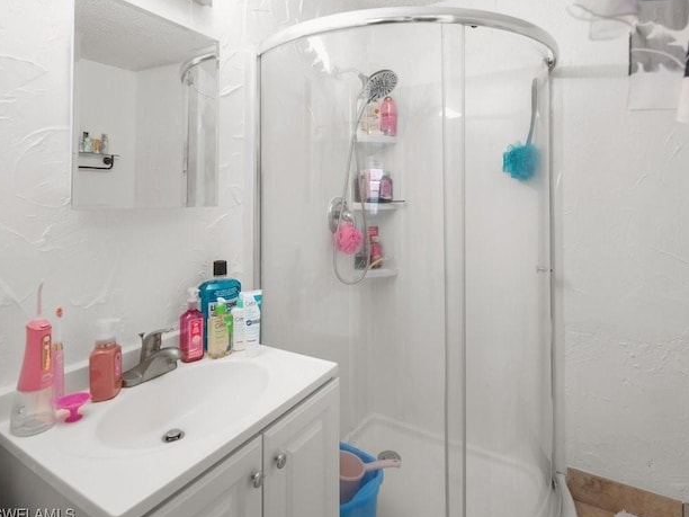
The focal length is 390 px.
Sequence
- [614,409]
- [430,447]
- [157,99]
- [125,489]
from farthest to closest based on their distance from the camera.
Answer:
[614,409], [430,447], [157,99], [125,489]

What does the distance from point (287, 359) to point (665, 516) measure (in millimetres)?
1595

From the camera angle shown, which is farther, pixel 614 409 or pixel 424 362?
pixel 614 409

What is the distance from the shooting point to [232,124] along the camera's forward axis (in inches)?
52.5

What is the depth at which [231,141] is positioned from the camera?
4.38 ft

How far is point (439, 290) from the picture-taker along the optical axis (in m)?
1.29

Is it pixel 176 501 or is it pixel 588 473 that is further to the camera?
pixel 588 473

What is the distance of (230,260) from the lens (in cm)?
136

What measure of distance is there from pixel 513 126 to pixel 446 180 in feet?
1.12

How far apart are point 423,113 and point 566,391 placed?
131cm

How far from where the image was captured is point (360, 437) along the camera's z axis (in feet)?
4.43

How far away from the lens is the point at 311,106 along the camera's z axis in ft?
4.44

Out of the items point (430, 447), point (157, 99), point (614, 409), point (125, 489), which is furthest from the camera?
point (614, 409)

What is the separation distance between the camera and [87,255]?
97 centimetres

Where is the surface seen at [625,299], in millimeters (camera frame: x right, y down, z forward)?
(1100, 159, 1532)

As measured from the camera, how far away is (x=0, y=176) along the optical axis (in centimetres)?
82

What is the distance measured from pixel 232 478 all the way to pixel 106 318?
1.78 feet

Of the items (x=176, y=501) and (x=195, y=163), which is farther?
(x=195, y=163)

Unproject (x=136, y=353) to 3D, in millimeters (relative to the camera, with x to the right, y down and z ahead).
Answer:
(-556, 253, 1061)

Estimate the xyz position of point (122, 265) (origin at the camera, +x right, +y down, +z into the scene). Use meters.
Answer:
(-0.58, 0.02, 1.04)

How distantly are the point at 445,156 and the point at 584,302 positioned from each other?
2.99ft

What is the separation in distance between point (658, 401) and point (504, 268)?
82 cm

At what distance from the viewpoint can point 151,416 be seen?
95cm
